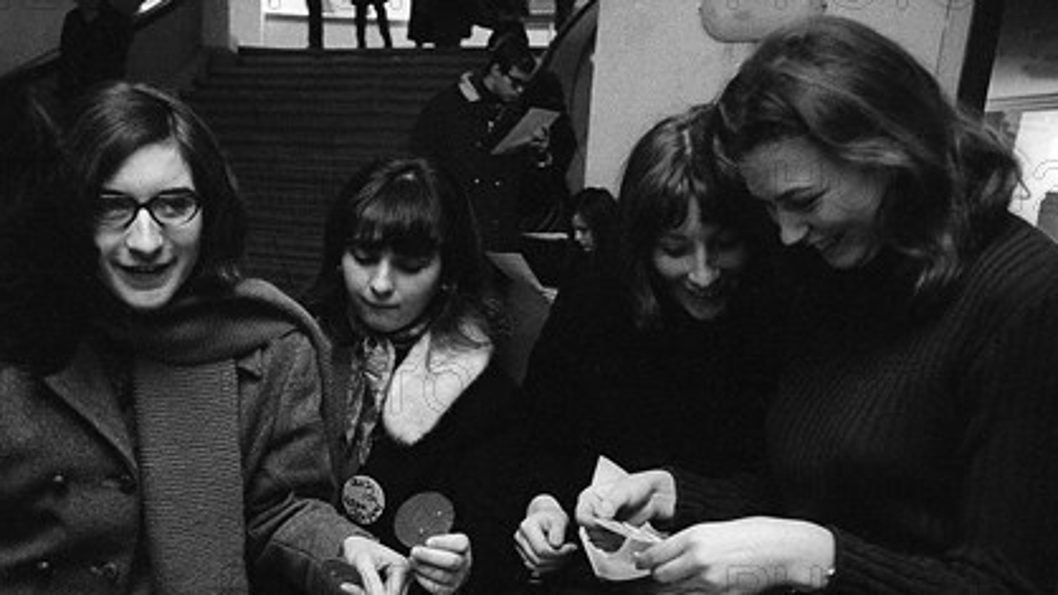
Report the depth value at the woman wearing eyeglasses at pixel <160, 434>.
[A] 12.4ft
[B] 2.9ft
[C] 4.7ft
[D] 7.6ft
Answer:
[C] 4.7ft
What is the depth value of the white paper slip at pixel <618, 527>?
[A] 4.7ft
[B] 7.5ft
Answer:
[A] 4.7ft
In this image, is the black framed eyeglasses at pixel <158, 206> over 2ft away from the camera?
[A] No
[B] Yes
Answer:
[B] Yes
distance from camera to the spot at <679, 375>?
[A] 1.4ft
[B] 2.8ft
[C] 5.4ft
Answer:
[C] 5.4ft
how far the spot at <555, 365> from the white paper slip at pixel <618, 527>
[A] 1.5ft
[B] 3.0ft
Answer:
[A] 1.5ft
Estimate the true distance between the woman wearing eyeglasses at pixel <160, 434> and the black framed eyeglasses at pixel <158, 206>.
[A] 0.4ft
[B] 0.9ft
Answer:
[B] 0.9ft
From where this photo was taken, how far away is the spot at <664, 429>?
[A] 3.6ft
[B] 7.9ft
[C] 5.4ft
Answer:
[C] 5.4ft
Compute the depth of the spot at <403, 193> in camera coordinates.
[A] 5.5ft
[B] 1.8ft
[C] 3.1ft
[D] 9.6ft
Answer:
[A] 5.5ft
